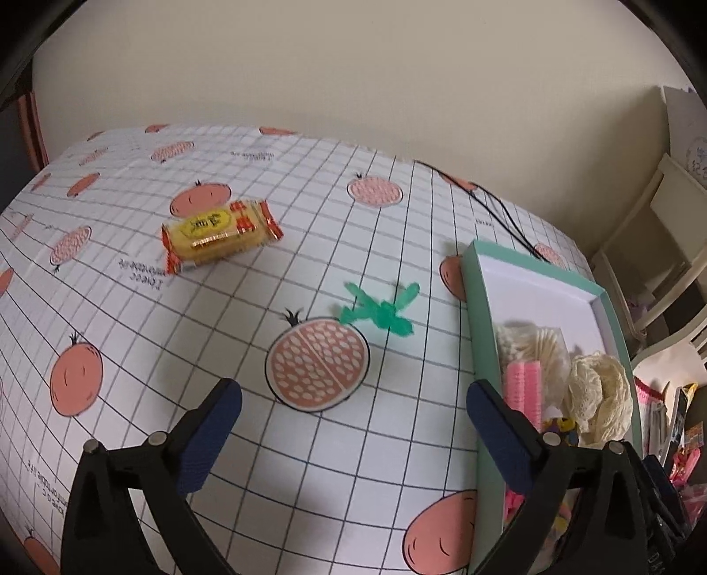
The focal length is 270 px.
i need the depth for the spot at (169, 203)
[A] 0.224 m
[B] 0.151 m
[A] 0.224 m

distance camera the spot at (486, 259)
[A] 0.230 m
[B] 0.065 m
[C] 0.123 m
[A] 0.230 m

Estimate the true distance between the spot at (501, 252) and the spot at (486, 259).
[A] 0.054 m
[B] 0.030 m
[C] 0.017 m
[C] 0.017 m

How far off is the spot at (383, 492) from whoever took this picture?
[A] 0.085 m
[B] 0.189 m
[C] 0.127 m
[C] 0.127 m

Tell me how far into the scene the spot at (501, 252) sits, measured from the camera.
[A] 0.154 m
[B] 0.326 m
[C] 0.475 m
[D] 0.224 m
[D] 0.224 m

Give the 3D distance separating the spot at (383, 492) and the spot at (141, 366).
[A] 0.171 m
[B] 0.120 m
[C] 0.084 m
[A] 0.171 m

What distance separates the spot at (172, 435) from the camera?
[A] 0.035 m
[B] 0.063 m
[B] 0.063 m

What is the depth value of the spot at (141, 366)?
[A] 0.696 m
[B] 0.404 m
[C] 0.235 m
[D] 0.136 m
[D] 0.136 m

